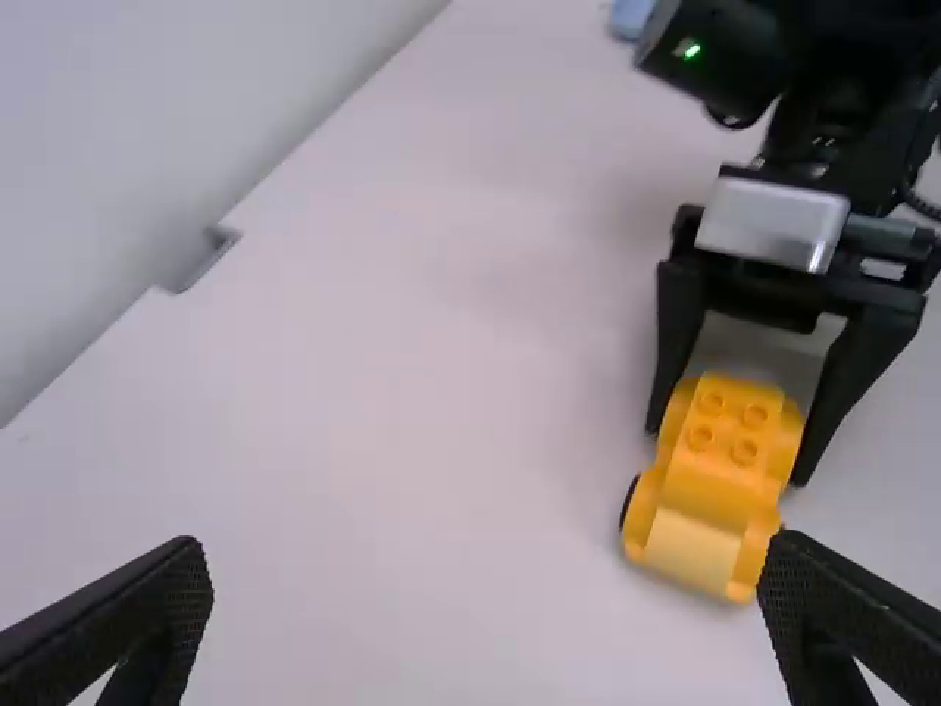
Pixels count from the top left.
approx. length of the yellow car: 88 mm
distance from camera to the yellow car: 218 mm
